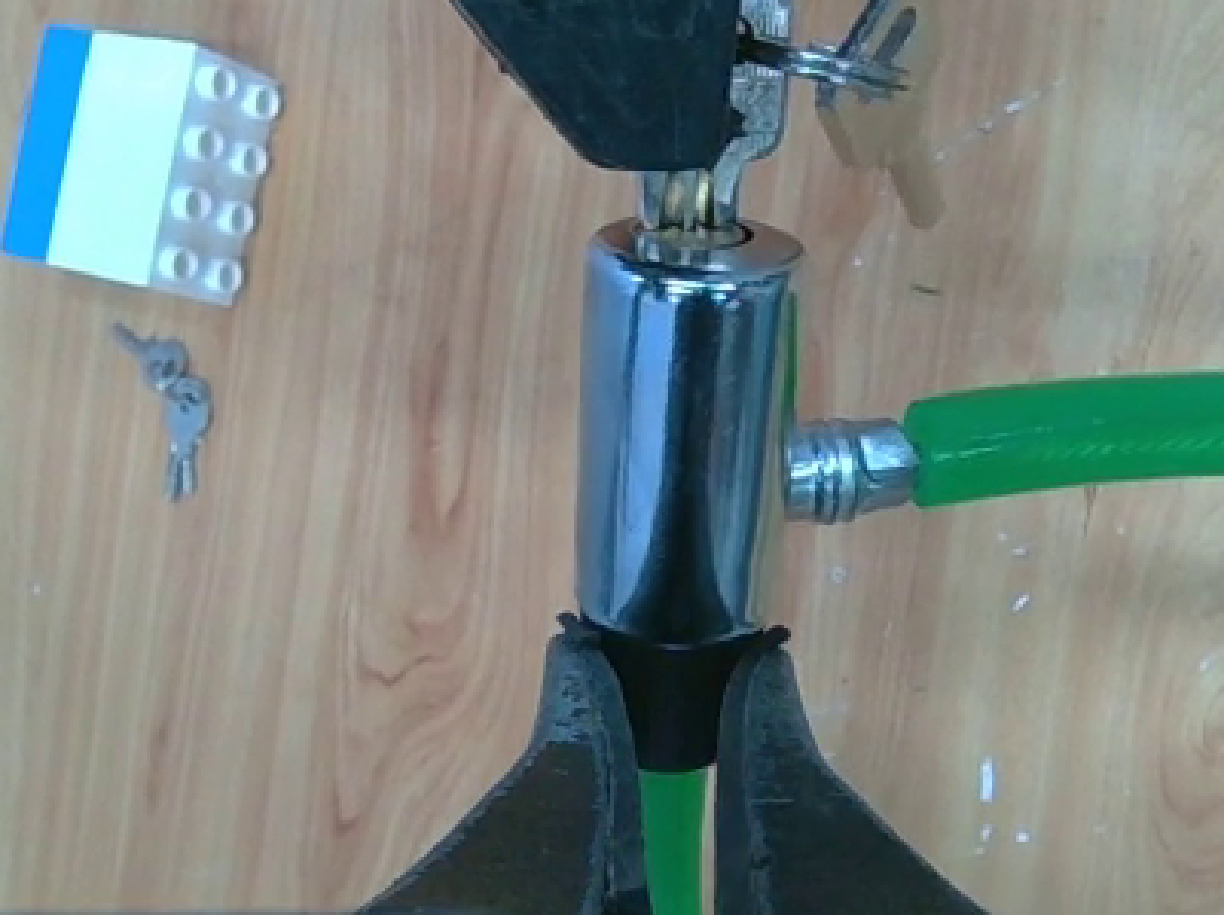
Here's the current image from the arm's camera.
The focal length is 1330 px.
Q: Can you estimate how wide the blue-and-white block actually is?
A: 6.5 centimetres
Q: What's the spatial distance between the blue-and-white block near column 141, row 163 and the silver key near column 187, row 394?
A: 6.5 centimetres
